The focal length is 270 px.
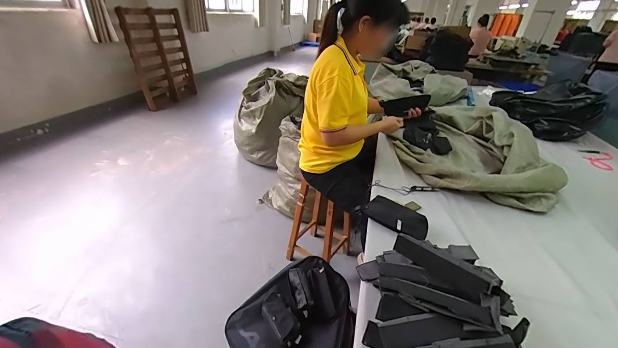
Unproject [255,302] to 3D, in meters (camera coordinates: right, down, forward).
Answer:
(-0.191, 0.457, 0.978)

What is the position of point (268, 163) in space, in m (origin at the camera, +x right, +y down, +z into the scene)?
(-0.358, -0.094, 2.398)

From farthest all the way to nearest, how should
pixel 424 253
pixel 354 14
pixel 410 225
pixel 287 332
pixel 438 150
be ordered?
pixel 438 150
pixel 354 14
pixel 287 332
pixel 410 225
pixel 424 253

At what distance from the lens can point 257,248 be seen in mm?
1656

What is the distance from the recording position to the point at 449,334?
1.440ft

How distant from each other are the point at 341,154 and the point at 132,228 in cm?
151.9

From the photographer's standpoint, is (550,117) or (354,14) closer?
(354,14)

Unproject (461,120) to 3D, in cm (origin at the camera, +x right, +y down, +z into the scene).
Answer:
(80.1, -28.2, 144.1)

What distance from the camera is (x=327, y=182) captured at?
115.3 centimetres

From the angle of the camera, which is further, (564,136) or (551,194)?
(564,136)

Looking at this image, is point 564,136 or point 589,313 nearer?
point 589,313

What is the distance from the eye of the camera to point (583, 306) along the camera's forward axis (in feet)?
2.005

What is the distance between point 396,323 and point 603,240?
0.800 m

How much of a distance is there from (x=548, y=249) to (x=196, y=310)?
1.488m

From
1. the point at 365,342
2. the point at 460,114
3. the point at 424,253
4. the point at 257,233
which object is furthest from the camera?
the point at 257,233

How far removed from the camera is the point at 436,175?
977 mm

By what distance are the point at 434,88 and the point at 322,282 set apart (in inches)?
61.13

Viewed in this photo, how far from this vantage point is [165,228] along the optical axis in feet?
5.975

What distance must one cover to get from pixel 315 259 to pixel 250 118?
1.580m

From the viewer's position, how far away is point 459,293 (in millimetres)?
490

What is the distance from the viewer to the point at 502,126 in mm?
1233

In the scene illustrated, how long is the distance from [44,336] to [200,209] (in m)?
1.823

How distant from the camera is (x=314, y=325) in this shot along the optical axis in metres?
0.872
